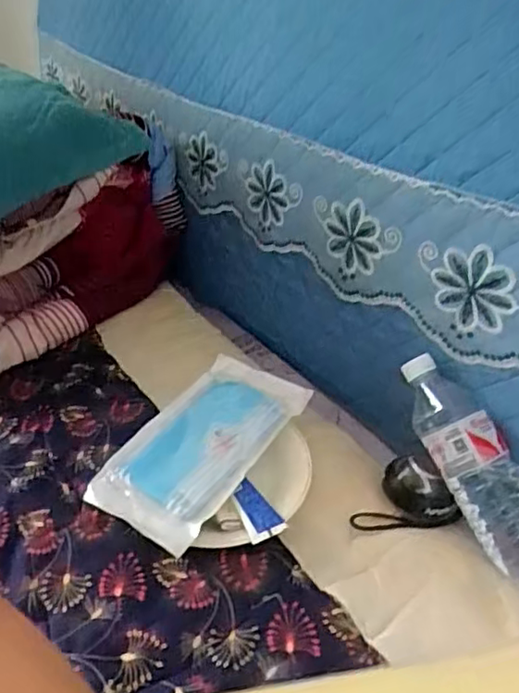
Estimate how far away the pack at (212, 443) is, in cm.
66.0
